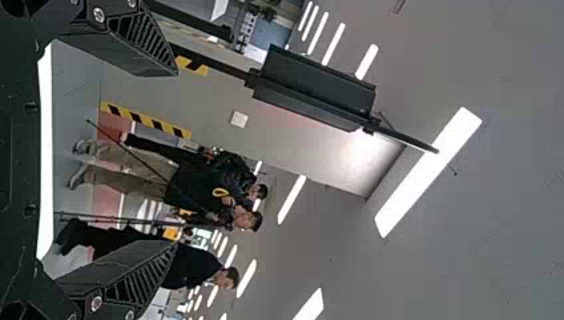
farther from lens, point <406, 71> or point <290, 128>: point <406, 71>
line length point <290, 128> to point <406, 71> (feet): 5
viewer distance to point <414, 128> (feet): 9
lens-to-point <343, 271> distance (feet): 10
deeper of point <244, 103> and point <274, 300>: point <274, 300>
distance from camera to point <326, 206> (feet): 13
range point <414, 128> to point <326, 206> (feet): 5
